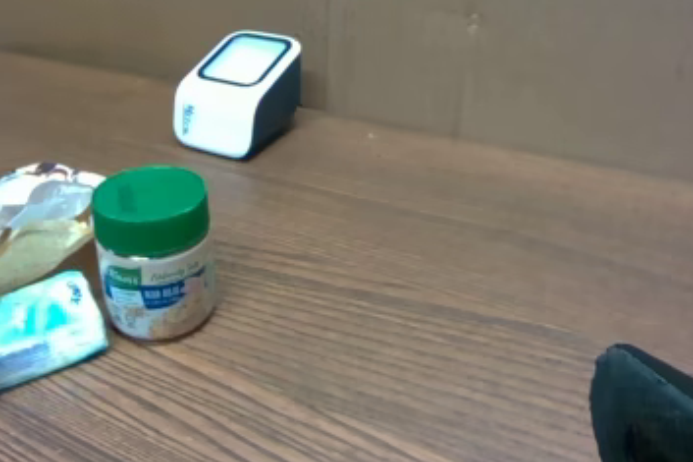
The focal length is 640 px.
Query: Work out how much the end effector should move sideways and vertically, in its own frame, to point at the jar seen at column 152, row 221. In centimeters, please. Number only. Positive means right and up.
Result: [-7.5, -10.9]
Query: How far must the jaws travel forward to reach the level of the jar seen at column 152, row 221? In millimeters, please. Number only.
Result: 220
